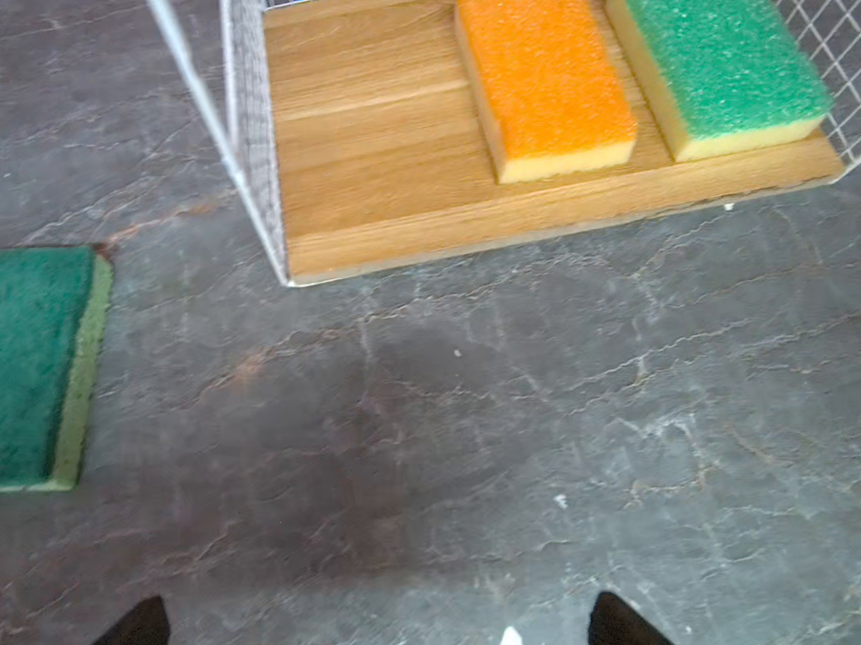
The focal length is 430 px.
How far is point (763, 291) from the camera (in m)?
0.218
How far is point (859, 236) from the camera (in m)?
0.224
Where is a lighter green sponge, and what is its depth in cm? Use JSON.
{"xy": [734, 88], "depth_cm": 21.3}
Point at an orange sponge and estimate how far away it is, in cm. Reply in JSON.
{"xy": [557, 119], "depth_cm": 21.3}
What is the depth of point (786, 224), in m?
0.228
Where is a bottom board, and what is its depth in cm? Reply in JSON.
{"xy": [392, 196], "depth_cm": 22.9}
